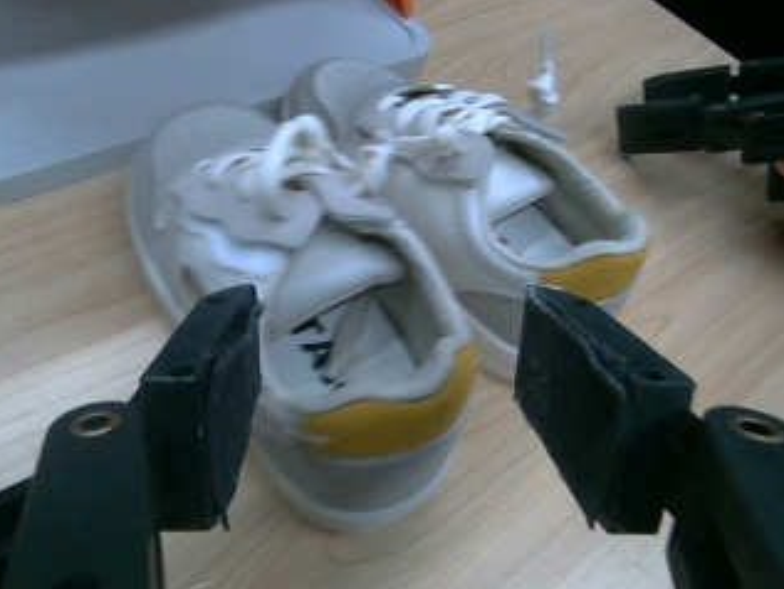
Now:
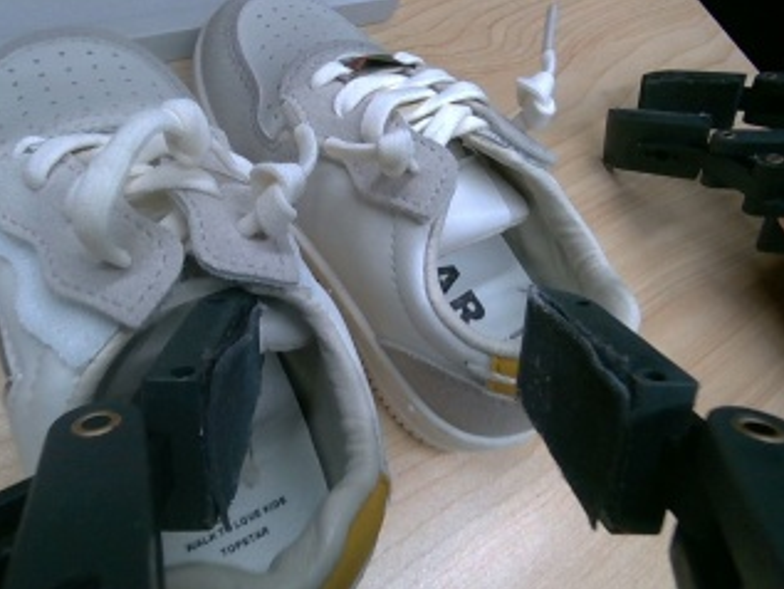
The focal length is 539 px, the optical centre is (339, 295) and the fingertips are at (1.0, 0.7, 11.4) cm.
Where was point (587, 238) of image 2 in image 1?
[602, 191]
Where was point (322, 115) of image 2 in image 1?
[389, 130]
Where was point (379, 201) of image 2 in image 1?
[439, 177]
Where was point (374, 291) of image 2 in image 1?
[443, 245]
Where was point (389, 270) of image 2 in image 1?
[452, 227]
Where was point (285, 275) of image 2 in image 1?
[385, 215]
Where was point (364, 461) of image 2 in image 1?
[457, 332]
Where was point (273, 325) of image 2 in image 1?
[375, 260]
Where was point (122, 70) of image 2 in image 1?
[245, 121]
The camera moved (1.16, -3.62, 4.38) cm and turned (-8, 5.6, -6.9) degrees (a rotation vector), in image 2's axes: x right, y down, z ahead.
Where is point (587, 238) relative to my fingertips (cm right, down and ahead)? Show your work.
In image 1: (602, 191)
Lens distortion: small
With the camera's turn undone = (602, 191) rotated by (8, -5.6, 6.9) degrees = (562, 146)
Shift in y = 146 − 238 = -92 px
Pixels from centre = 146 − 295 = -149 px
Depth = (focal length × move down − pixels from centre × move ahead) / shift = (539 × (-3.62) − (-149) × 4.38) / (-92) = (-1951.18 − (-652.62)) / (-92) = -1298.56 / (-92) = 14.1 cm
Right of the camera = (x − centre x) × depth / focal length = (587 − 339) × 14.1 / 539 = 6.5 cm
Down from the camera = (y − centre y) × depth / focal length = (238 − 295) × 14.1 / 539 = -1.5 cm
Offset = (right, down, depth) − fingertips = (6.5, -1.5, 14.1) − (1.0, 0.7, 11.4) = (5.5, -2.2, 2.7) cm
Between the fingers? no
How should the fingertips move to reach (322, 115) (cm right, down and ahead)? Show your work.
In image 1: (389, 130)
Lens distortion: small
With the camera's turn undone = (389, 130) rotated by (8, -5.6, 6.9) degrees = (363, 49)
Shift in y = 49 − 115 = -66 px
Pixels from centre = 49 − 295 = -246 px
Depth = (focal length × move down − pixels from centre × move ahead) / shift = (539 × (-3.62) − (-246) × 4.38) / (-66) = (-1951.18 − (-1077.48)) / (-66) = -873.7 / (-66) = 13.2 cm
Right of the camera = (x − centre x) × depth / focal length = (322 − 339) × 13.2 / 539 = -0.4 cm
Down from the camera = (y − centre y) × depth / focal length = (115 − 295) × 13.2 / 539 = -4.4 cm
Offset = (right, down, depth) − fingertips = (-0.4, -4.4, 13.2) − (1.0, 0.7, 11.4) = (-1.4, -5.1, 1.8) cm
Between the fingers? no
